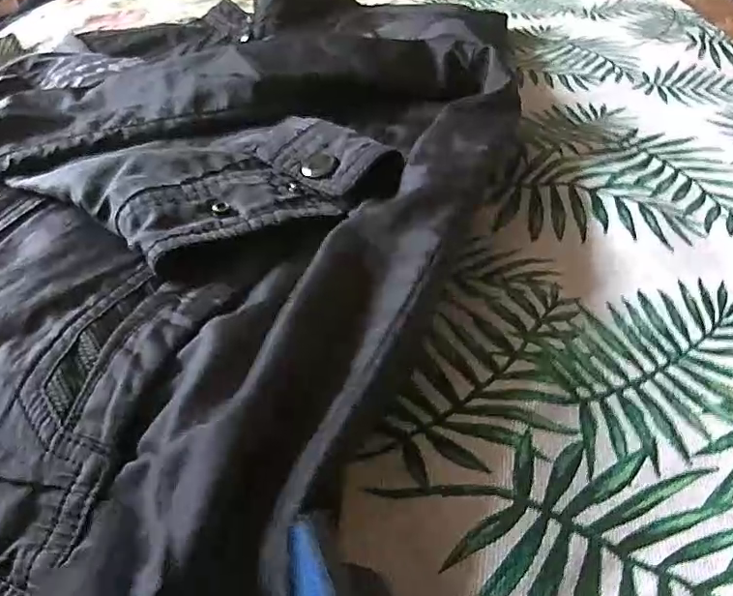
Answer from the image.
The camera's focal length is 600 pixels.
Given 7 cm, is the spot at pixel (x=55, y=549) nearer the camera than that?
no
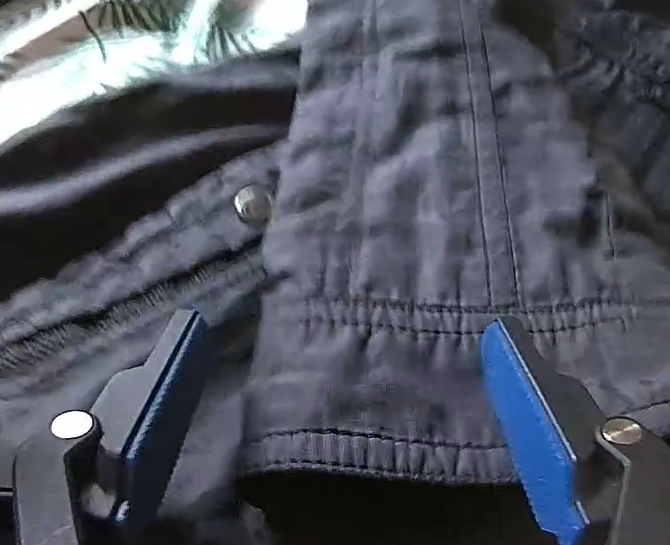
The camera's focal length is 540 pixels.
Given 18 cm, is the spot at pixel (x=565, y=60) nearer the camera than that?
no
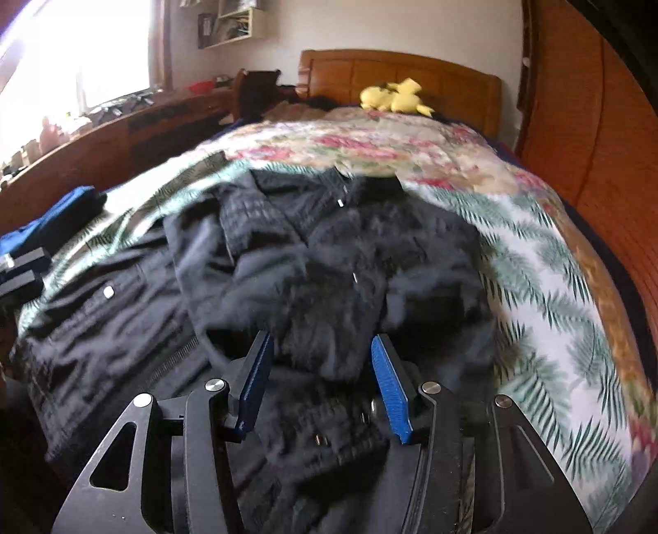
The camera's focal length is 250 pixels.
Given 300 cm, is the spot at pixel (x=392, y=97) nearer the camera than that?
yes
